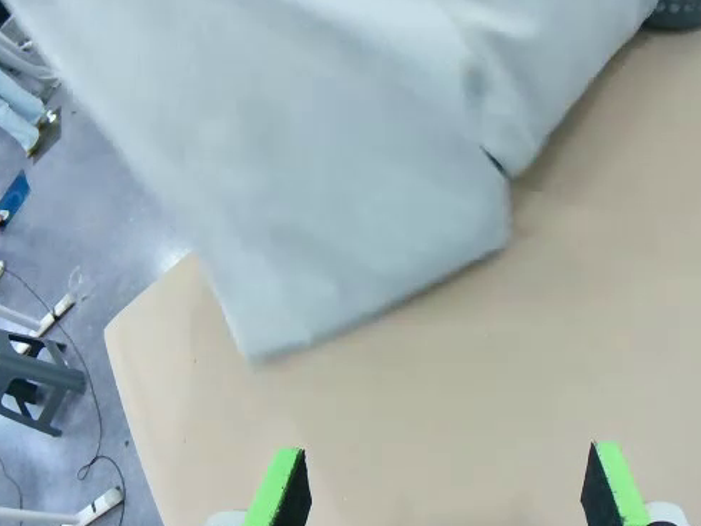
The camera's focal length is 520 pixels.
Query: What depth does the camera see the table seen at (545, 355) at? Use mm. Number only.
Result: 432
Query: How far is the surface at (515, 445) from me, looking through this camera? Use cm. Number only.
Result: 41.2
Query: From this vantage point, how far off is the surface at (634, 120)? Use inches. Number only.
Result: 18.8
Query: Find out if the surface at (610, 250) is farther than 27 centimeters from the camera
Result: Yep
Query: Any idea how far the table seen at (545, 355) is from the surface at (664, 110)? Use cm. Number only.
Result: 29.6
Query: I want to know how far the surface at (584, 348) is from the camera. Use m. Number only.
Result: 0.419
